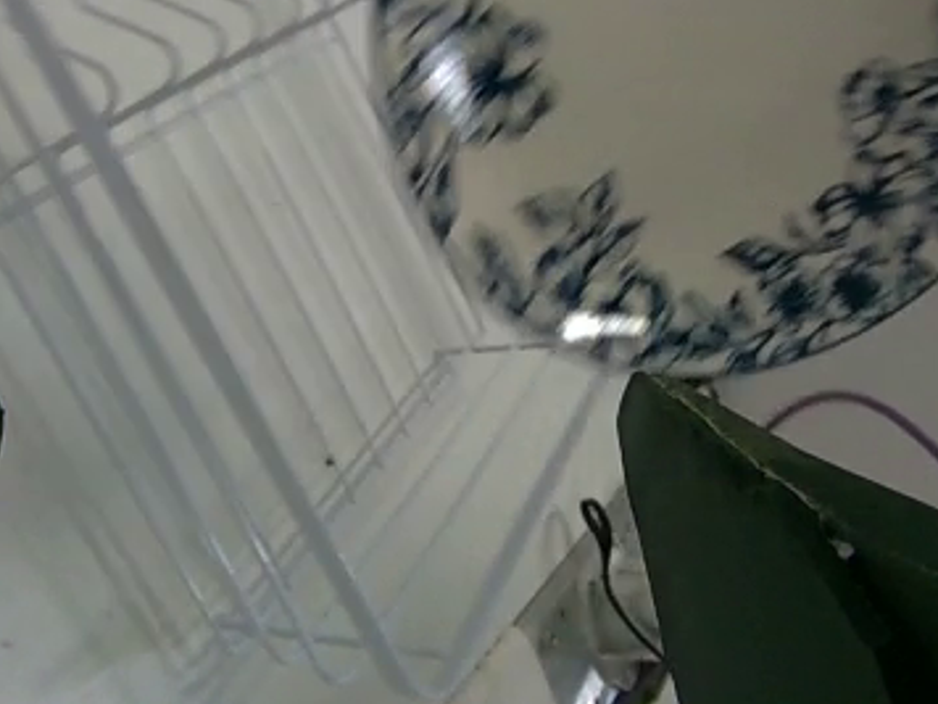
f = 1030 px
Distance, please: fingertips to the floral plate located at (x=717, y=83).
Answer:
I'd put it at 18.5 cm.
